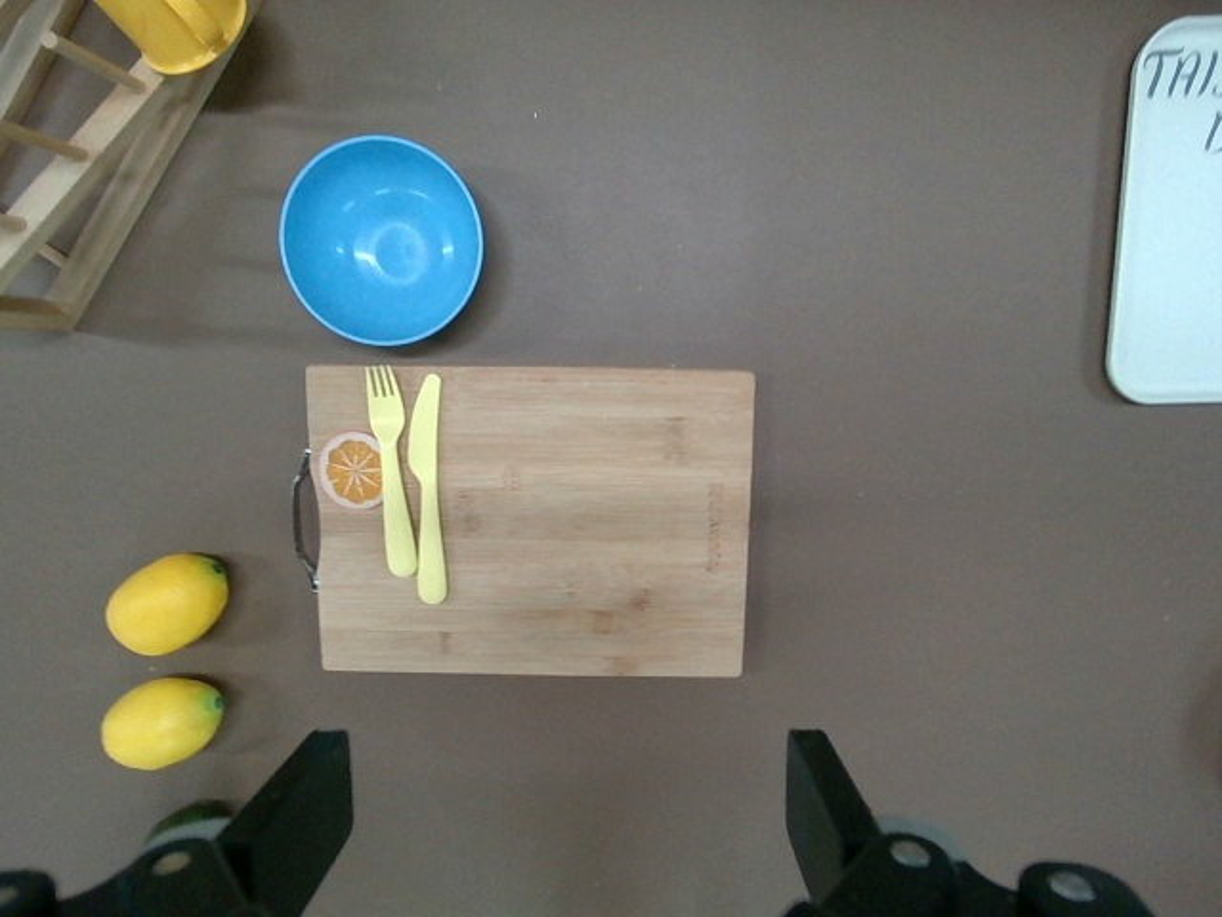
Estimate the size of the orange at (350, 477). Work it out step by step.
Actual span ≈ 5.6 cm
Endpoints: (350, 432), (350, 507)
Apparent span = 507 − 432 = 75 px
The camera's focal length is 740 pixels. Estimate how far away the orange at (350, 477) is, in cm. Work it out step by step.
Depth = focal length × actual span / apparent span = 740 × 5.6 / 75 = 55.3 cm
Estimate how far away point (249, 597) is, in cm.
58.5
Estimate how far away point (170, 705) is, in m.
0.556
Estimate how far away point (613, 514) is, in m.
0.558
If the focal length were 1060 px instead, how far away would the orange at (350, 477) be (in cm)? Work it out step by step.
Depth = focal length × actual span / apparent span = 1060 × 5.6 / 75 = 79.1 cm
